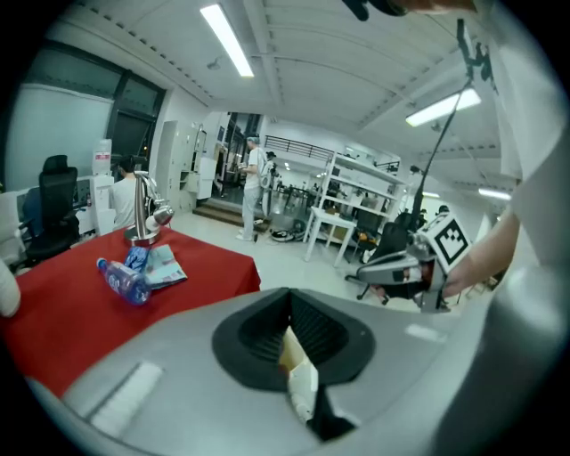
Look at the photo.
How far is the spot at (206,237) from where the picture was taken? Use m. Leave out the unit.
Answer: 1.95
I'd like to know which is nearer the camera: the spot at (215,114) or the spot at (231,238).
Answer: spot at (231,238)
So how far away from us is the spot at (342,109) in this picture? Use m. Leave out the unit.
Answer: 2.21
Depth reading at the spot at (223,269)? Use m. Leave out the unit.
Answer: 0.38
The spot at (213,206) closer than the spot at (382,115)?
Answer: no
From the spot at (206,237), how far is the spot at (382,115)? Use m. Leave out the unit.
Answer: 3.64
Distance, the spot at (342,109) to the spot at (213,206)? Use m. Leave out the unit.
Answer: 3.64
